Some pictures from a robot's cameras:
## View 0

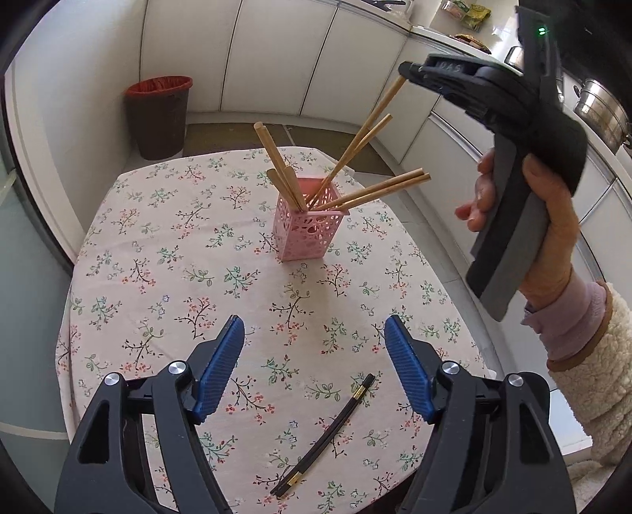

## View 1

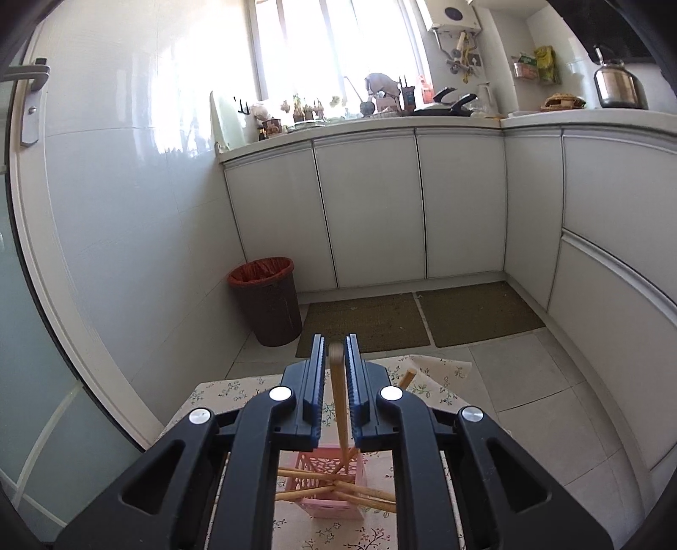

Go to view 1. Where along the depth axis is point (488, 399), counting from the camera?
Point (488, 399) is at a depth of 59.5 cm.

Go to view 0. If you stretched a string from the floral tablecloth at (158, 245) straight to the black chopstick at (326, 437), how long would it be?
Taking depth into account, the floral tablecloth at (158, 245) and the black chopstick at (326, 437) are 33.9 cm apart.

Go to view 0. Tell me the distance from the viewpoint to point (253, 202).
The camera's distance to point (253, 202) comes out to 40.0 cm.

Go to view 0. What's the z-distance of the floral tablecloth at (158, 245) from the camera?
The camera is separated from the floral tablecloth at (158, 245) by 30.3 cm.

